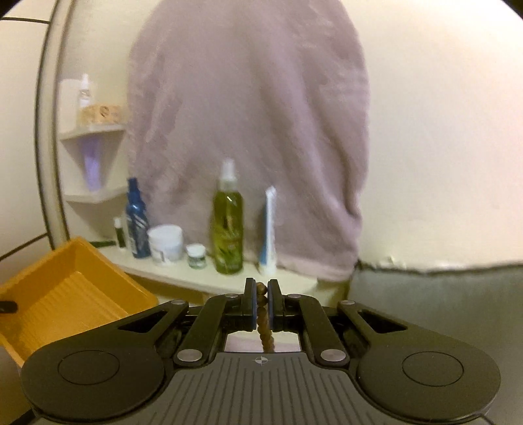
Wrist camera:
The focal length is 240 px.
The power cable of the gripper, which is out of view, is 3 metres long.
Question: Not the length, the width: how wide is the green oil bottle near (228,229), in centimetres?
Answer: ~5.1 cm

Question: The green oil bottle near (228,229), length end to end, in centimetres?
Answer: ~17.9 cm

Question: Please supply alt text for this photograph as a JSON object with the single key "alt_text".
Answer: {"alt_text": "A black robotic gripper in front of a white ledge holding bottles and containers, with mauve fabric behind."}

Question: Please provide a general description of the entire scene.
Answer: A black two-fingered gripper extends into view from the bottom, in front of a pale wall and a large mauve piece of fabric. Several bottles and small white containers stand on a white ledge, and further items sit on small shelves at the upper left. A yellow-orange open container is at the left, and a grey, soft-looking surface is at the right.

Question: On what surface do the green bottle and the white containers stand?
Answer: A white ledge.

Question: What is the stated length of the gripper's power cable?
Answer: The gripper's power cable is stated to be 3 metres long.

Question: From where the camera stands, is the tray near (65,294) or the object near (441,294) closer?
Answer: The object near (441,294)

